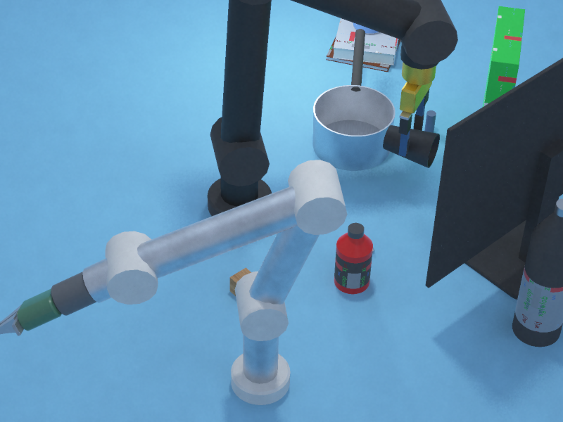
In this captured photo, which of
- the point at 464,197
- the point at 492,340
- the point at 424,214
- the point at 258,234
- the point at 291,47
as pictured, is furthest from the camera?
the point at 291,47

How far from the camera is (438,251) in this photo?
2.21m

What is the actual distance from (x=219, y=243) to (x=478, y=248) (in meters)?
0.58

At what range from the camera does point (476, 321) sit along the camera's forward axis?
7.696ft

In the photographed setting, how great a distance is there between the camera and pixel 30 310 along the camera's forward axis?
6.565 feet

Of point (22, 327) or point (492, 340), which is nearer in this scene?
point (22, 327)

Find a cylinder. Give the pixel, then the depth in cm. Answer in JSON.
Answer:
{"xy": [430, 121], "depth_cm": 270.6}

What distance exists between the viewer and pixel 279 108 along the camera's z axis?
279.1 cm

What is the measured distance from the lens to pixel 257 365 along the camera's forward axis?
7.063 ft

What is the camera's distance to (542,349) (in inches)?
90.57

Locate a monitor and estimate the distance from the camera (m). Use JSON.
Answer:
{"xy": [500, 182], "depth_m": 2.227}

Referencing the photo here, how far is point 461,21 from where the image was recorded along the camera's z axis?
304.6 cm

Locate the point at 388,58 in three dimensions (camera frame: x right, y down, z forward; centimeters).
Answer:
(24.3, -34.5, 288.8)

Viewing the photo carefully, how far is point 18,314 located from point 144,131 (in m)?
0.80

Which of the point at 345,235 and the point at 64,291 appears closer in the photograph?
the point at 64,291

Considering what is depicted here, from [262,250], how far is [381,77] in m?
0.62

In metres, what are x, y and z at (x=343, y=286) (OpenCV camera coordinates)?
(0.116, 0.141, 2.383)

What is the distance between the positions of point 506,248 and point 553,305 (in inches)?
10.37

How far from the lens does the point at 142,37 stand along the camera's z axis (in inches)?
117.07
